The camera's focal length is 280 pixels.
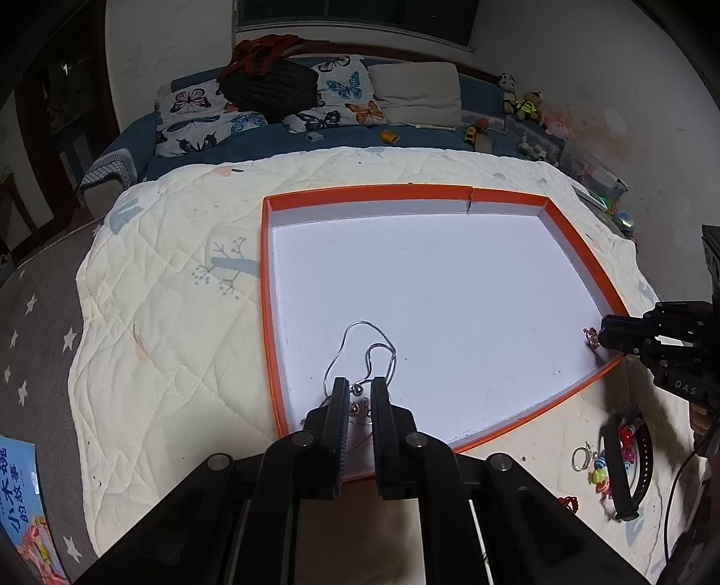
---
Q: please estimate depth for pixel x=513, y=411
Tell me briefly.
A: The z-distance from the camera to pixel x=513, y=411 is 15.1 cm.
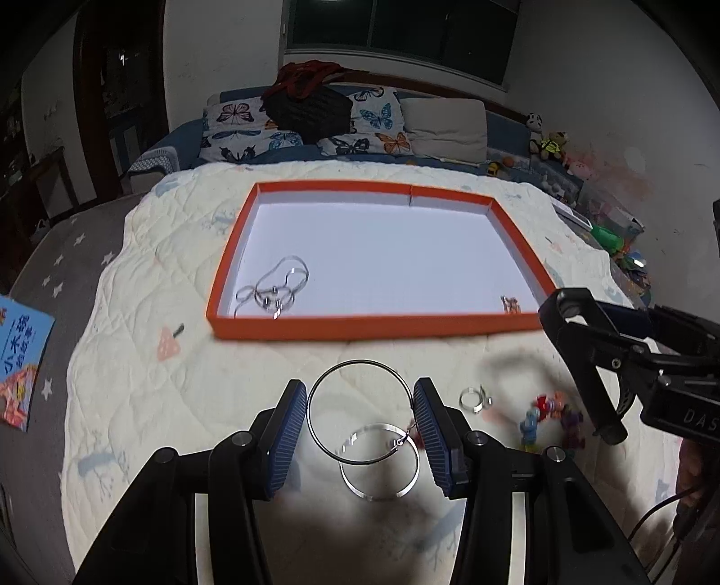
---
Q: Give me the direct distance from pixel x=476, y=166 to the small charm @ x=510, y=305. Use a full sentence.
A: Measured in 3D, the distance from pixel x=476, y=166 to the small charm @ x=510, y=305 is 163.7 cm.
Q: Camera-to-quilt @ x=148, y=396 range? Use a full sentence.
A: In camera coordinates, the quilt @ x=148, y=396 has a depth of 15.0 cm.
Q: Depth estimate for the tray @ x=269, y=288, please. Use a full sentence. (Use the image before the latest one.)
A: The tray @ x=269, y=288 has a depth from the camera of 15.8 cm.
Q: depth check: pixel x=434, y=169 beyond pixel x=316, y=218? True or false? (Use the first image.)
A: True
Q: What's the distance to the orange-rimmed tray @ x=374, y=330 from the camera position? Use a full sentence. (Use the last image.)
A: Along the camera's viewing axis, the orange-rimmed tray @ x=374, y=330 is 19.1 cm out.
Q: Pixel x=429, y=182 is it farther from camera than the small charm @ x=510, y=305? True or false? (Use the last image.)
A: True
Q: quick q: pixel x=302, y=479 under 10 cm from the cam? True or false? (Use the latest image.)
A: False
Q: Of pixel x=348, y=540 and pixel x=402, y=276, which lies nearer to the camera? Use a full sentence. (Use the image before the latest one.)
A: Weighing pixel x=348, y=540 against pixel x=402, y=276 for camera distance, the nearer is pixel x=348, y=540.
